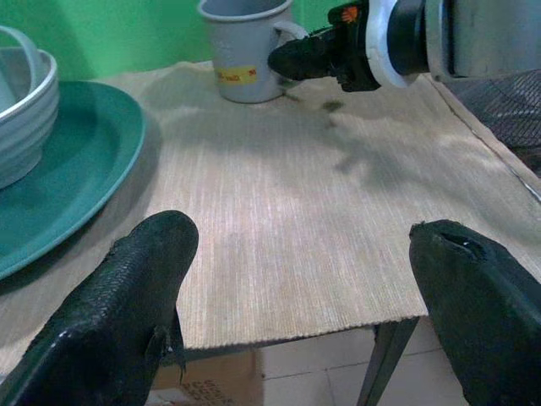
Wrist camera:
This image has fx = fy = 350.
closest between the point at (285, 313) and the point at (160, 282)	the point at (160, 282)
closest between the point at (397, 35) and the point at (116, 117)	the point at (397, 35)
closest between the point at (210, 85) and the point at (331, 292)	the point at (331, 292)
